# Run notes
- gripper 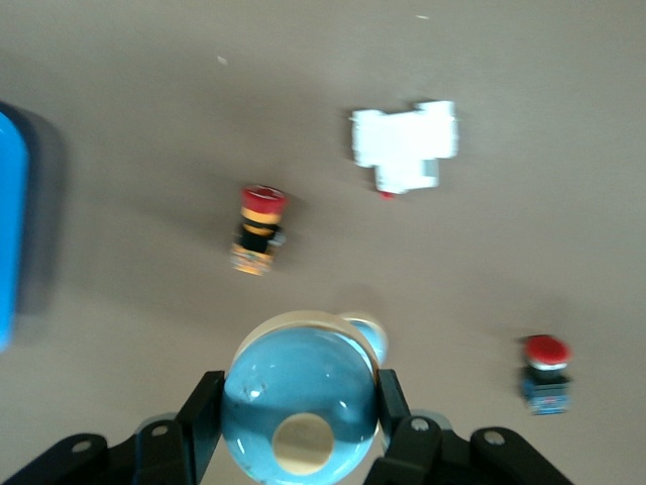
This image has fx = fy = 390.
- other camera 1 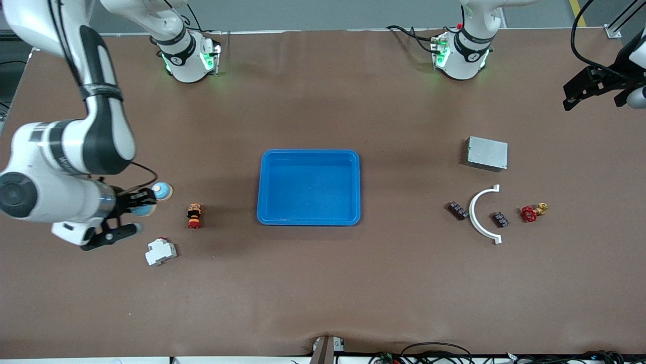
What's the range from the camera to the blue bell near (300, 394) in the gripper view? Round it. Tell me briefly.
Close to 5 in.

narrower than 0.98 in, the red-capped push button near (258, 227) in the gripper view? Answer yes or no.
no

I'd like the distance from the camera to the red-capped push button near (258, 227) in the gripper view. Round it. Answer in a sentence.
It's roughly 14 in from the lens.

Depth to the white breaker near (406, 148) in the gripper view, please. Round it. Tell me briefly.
Close to 12 in.

